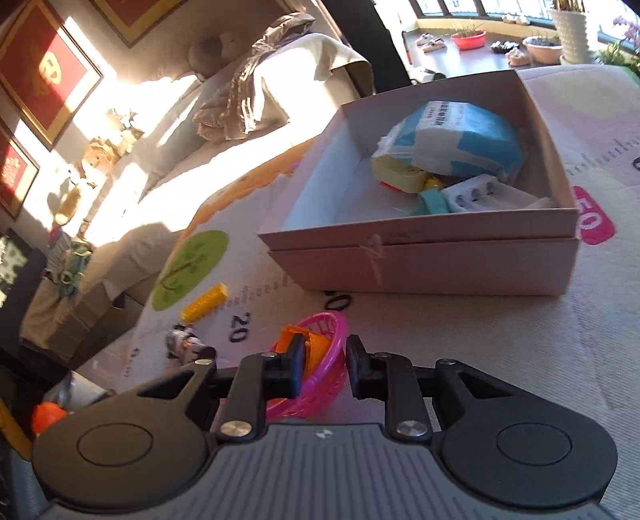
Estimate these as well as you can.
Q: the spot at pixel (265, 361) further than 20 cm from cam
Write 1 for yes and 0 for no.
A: 0
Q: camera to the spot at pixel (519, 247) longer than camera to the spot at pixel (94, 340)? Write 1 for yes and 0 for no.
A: 0
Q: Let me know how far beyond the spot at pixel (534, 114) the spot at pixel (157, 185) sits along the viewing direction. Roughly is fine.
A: 119 cm
